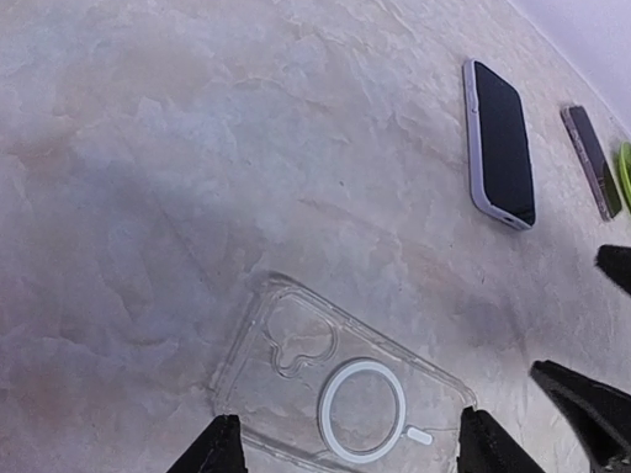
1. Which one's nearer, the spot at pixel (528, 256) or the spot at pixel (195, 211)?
spot at pixel (195, 211)
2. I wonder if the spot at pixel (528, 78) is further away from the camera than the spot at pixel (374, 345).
Yes
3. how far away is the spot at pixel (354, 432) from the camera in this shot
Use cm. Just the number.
20.7
